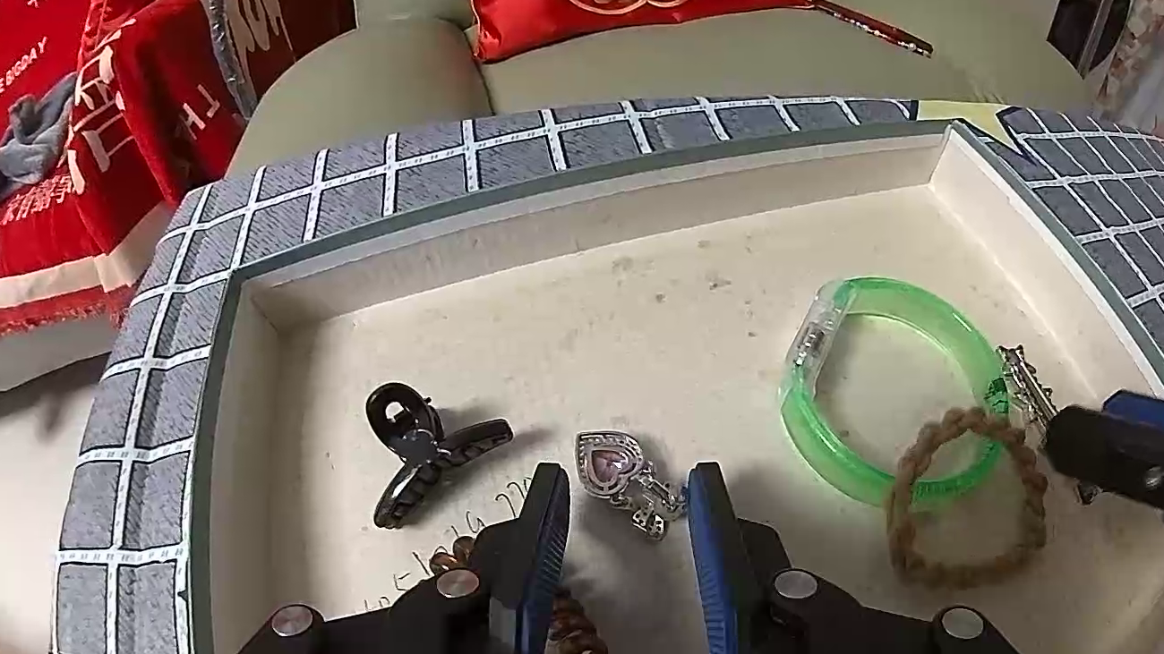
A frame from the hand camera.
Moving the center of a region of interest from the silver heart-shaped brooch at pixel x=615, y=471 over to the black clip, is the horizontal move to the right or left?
left
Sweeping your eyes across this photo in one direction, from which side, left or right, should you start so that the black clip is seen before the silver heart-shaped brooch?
left
